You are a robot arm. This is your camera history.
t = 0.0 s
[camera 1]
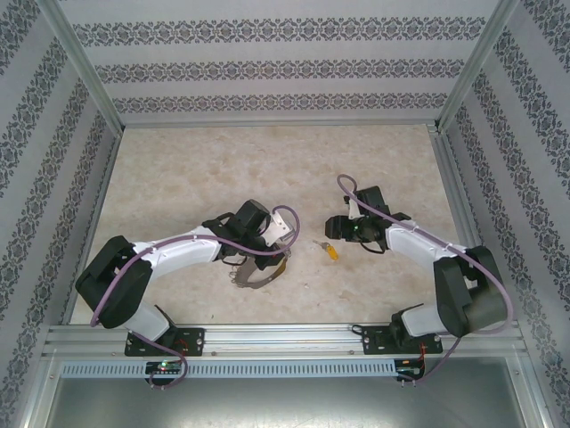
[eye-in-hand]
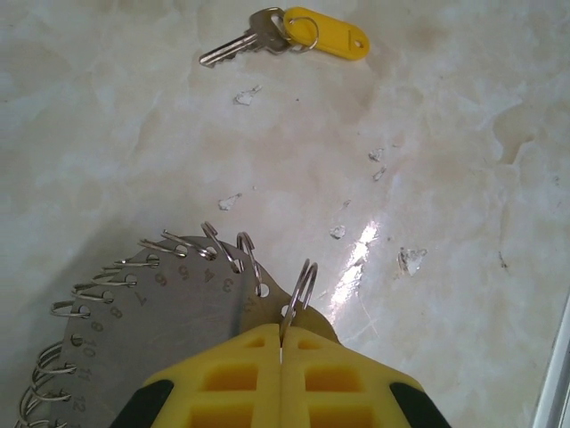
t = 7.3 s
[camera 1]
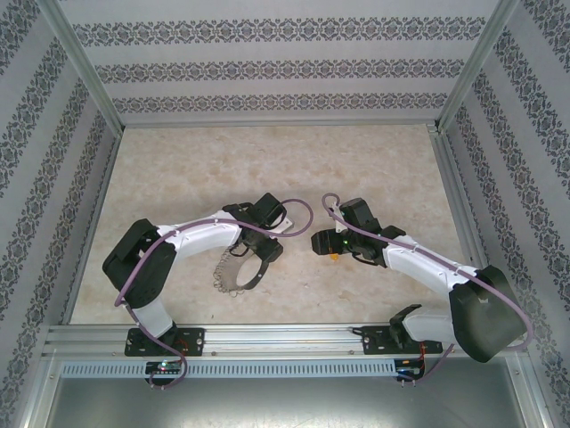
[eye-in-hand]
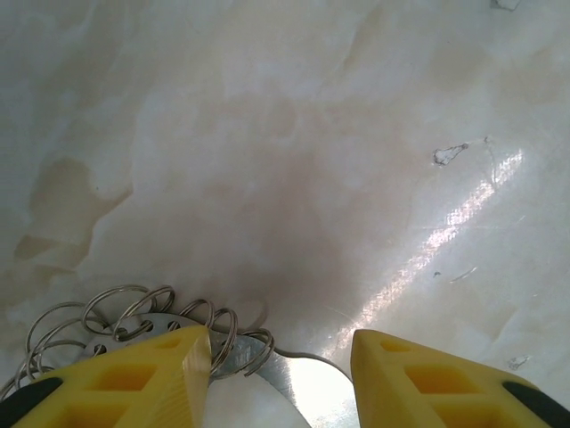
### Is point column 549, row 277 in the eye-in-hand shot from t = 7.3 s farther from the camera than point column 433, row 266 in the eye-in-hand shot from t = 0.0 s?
no

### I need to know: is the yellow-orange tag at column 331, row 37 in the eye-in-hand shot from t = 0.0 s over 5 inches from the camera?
yes

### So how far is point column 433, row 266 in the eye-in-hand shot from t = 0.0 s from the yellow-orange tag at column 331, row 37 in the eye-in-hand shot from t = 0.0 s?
about 5.1 inches

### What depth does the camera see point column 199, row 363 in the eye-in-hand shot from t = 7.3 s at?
about 3.3 inches

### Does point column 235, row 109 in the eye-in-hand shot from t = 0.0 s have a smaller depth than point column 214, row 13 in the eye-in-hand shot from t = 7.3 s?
no

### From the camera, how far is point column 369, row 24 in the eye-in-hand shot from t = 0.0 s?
about 7.7 inches

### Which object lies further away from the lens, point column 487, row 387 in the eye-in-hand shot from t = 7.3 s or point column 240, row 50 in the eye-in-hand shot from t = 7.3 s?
point column 240, row 50 in the eye-in-hand shot from t = 7.3 s

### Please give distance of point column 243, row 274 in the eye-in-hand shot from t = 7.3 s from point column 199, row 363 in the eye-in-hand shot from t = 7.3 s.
about 1.6 inches

